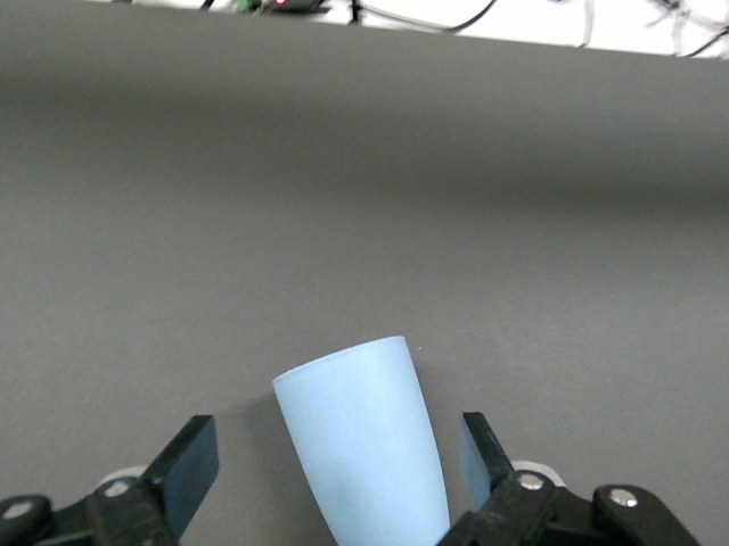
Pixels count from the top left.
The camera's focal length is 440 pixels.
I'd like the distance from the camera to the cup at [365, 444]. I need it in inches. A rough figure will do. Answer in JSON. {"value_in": 8}
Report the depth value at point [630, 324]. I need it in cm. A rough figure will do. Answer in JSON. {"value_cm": 33}
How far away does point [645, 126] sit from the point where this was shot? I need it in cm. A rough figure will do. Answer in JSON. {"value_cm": 42}
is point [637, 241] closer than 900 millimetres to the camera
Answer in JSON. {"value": true}
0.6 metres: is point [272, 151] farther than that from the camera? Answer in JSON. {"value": false}
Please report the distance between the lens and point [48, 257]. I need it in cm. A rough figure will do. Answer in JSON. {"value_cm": 29}
